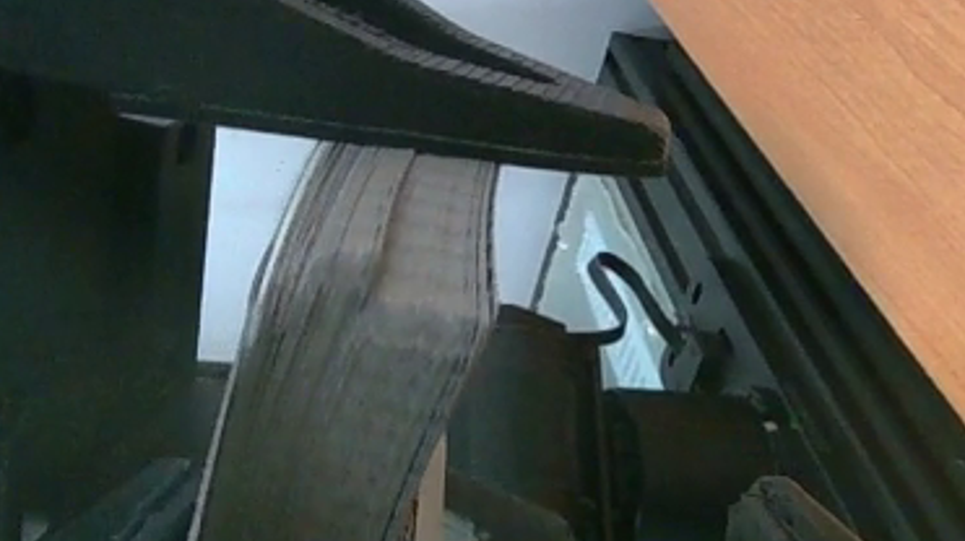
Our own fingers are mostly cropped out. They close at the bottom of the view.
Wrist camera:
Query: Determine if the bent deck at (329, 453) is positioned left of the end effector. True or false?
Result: True
